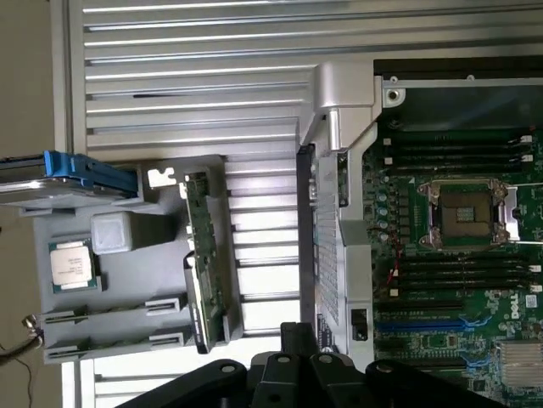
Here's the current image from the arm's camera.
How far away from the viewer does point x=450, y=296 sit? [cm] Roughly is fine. About 36 centimeters.
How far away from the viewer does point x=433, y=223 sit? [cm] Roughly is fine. About 36 centimeters.
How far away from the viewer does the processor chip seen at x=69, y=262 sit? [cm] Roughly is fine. About 36 centimeters.
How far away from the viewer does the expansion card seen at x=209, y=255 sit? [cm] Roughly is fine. About 33 centimeters.
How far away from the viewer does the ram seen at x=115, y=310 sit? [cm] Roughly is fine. About 36 centimeters.
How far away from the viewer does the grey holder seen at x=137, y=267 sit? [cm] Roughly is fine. About 37 centimeters.
